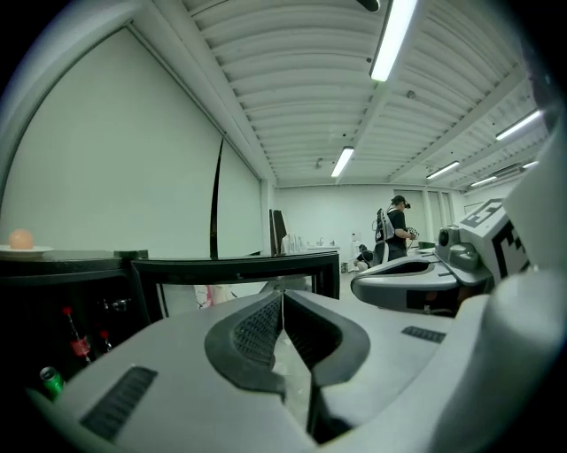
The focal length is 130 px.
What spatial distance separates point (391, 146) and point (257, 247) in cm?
382.5

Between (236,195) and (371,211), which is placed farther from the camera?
(371,211)

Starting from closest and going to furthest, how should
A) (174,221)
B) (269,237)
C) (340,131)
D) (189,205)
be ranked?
(174,221), (189,205), (340,131), (269,237)

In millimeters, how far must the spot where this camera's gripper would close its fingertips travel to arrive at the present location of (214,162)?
1904

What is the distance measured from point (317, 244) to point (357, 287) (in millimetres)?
4009

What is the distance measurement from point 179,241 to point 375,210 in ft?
15.918

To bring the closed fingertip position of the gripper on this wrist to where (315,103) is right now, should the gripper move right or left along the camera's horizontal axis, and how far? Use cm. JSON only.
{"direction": "right", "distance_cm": 45.4}

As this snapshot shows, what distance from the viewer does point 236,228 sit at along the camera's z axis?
2.140m

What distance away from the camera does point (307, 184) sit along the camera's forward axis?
4093 millimetres

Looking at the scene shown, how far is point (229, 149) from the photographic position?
184.4 centimetres

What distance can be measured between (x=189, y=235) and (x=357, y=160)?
3.766 metres

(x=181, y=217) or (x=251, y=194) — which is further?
(x=251, y=194)

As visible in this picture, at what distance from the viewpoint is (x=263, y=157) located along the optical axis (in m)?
2.755

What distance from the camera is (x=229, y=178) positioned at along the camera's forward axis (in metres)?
1.920

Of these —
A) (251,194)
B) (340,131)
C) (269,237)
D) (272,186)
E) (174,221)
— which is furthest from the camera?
(272,186)

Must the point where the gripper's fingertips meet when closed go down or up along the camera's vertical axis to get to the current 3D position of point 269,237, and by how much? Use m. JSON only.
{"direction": "down", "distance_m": 0.235}

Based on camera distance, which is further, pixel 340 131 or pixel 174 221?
pixel 340 131

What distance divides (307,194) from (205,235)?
3417mm

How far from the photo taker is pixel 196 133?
1119 mm

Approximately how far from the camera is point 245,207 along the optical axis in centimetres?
251.2

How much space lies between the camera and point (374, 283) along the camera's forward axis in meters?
0.105

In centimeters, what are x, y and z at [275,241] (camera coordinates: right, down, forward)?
(-19.4, 37.6, 332.1)

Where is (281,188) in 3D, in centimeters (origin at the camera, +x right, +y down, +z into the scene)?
(-5.1, -122.1, 427.9)

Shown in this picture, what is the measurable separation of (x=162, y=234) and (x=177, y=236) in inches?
6.52

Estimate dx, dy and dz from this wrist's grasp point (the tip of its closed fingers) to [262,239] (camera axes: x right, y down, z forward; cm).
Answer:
(-51.7, 28.2, 323.4)

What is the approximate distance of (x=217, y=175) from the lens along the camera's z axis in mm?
1592

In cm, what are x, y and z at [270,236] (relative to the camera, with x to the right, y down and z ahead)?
(-30.8, 26.8, 335.3)
